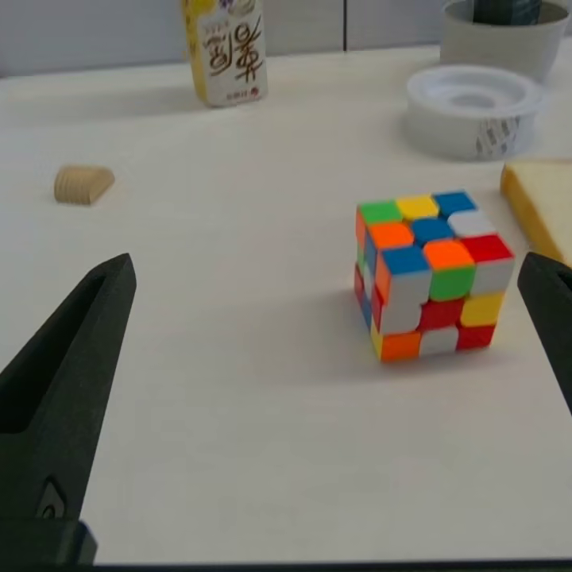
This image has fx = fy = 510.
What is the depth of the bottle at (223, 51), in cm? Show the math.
Real size ≈ 7.0 cm
Edges: (188, 54), (265, 49)
Apparent size = √((265 − 188)² + (54 − 49)²) = 77 px
Depth = focal length × real size / apparent size = 510 × 7.0 / 77 = 46.4 cm
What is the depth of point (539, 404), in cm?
22.2
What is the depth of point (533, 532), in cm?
18.3
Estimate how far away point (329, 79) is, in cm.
52.4
